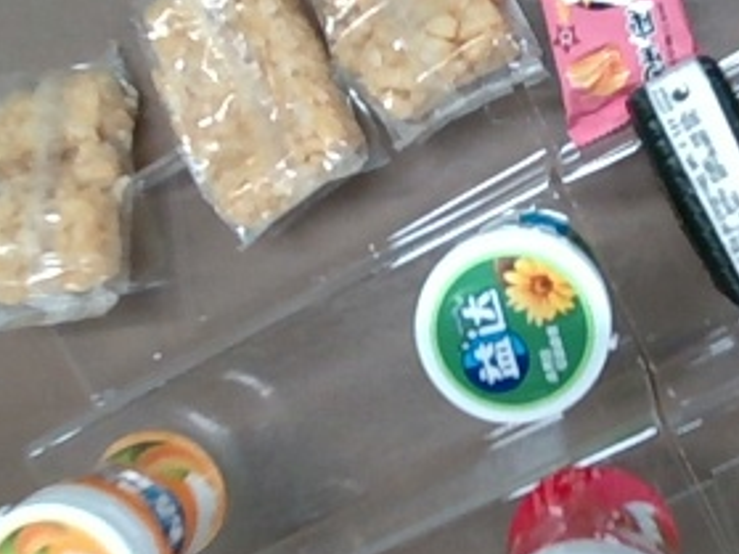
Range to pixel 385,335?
That's 46.6 centimeters.
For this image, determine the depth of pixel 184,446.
The depth is 39.0 centimeters.
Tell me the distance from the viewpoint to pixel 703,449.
The depth is 44.1 centimeters.
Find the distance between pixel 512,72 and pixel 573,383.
Just about 15.3 centimeters.
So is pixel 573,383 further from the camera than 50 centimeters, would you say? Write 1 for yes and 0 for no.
0
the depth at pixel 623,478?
I'd say 29.8 centimeters.
